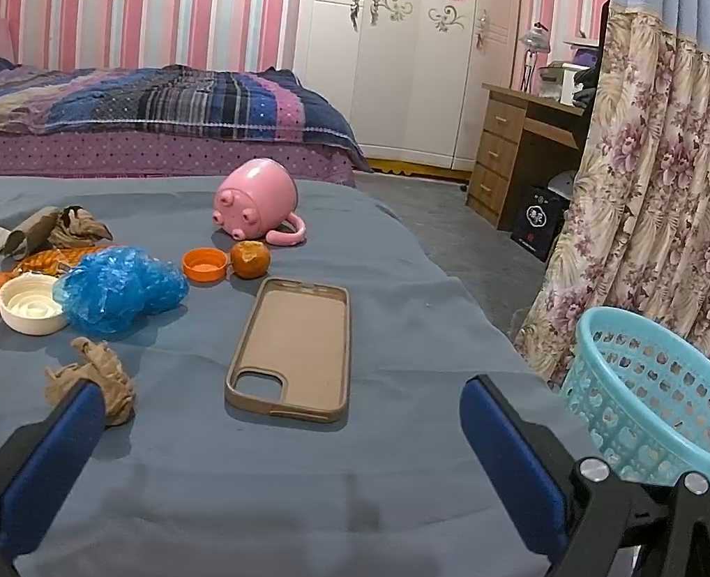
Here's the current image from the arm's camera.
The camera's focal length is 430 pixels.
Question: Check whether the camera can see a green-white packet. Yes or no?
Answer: no

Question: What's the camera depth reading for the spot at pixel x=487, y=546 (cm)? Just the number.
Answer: 19.0

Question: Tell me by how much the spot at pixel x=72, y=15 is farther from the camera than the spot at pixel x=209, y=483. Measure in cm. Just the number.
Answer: 200.5

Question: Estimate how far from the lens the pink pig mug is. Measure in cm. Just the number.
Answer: 41.5

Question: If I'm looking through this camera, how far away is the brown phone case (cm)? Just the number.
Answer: 30.2

